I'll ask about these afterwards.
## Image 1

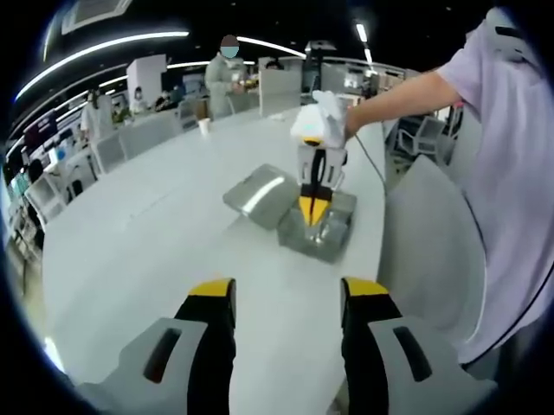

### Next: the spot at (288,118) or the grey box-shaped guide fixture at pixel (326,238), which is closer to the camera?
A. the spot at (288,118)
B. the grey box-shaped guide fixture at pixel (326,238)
B

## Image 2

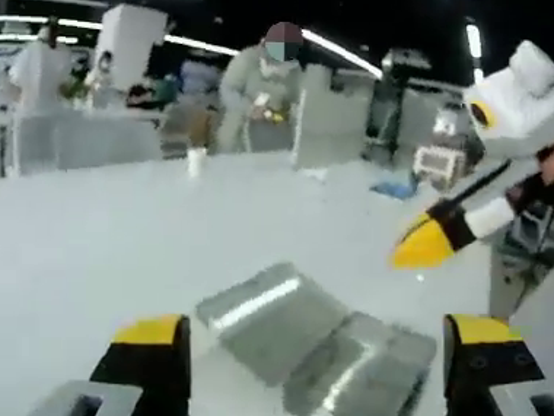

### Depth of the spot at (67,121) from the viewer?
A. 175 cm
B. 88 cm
B

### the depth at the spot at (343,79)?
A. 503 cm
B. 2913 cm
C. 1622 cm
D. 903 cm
A

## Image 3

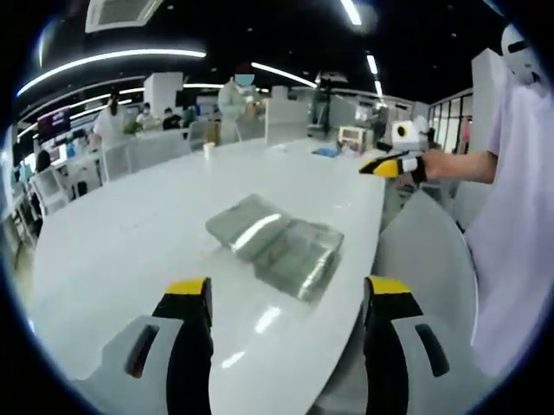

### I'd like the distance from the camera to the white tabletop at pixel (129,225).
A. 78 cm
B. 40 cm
B

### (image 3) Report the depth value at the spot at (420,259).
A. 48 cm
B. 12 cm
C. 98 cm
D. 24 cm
D

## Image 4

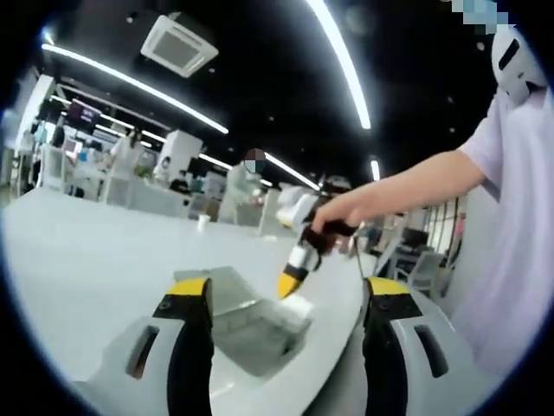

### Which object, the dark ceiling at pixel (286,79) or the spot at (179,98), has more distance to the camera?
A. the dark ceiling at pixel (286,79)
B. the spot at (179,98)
B

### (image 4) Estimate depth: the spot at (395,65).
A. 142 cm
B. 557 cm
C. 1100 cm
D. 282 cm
A

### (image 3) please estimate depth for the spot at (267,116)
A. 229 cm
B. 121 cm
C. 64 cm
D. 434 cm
B

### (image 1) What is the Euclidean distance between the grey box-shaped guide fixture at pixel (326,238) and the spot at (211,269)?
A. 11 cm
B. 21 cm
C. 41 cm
B

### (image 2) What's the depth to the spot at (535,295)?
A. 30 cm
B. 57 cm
A

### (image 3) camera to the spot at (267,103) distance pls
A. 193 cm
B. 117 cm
B

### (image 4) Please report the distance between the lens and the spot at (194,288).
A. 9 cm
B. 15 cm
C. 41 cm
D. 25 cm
A

